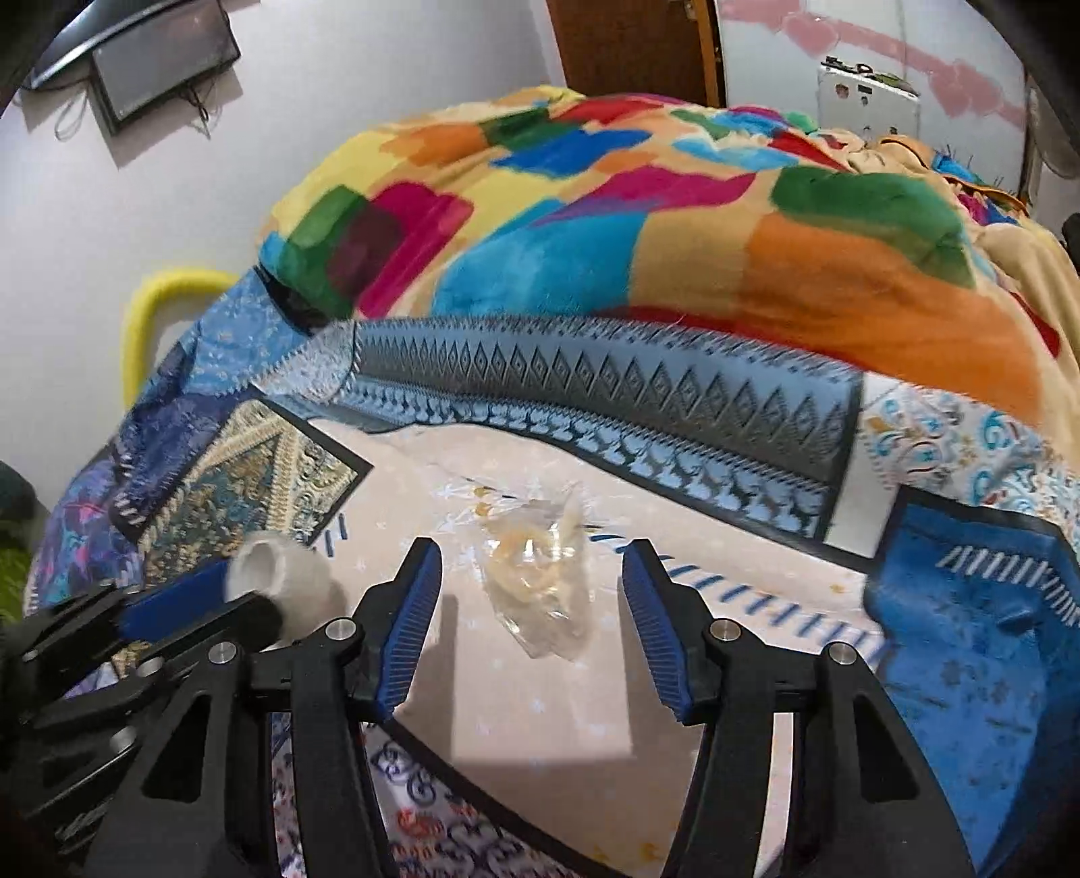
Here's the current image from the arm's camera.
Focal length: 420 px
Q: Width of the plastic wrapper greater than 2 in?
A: Nope.
